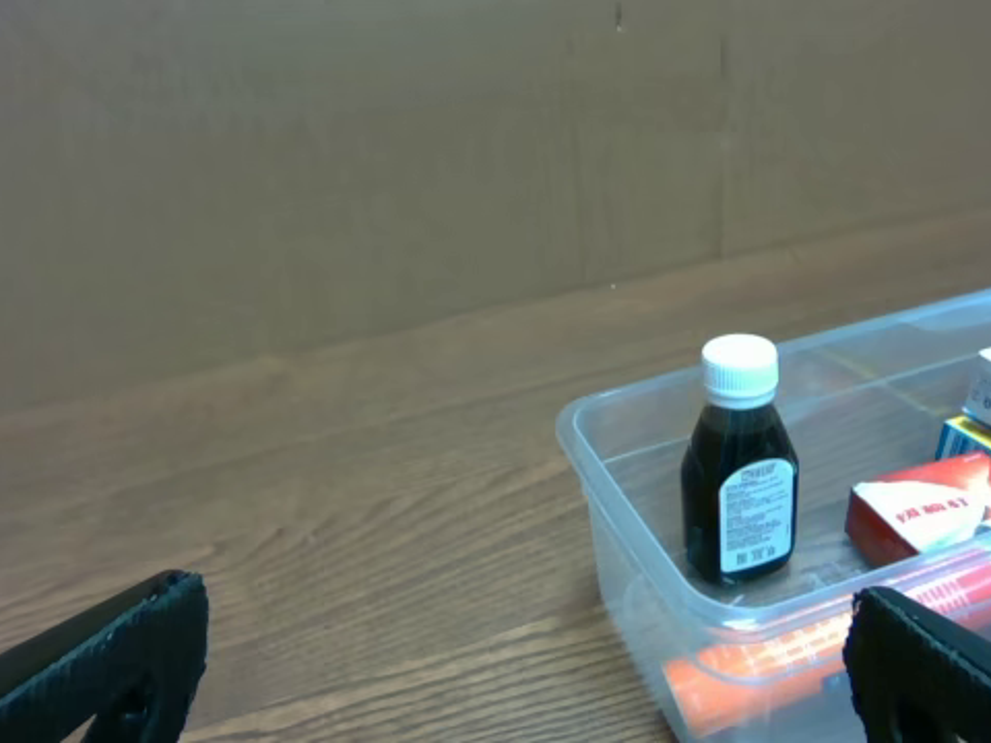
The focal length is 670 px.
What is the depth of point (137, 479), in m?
0.45
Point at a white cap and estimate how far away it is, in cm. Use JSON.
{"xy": [740, 358], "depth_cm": 26.8}
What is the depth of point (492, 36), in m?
0.53
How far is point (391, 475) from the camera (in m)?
0.42
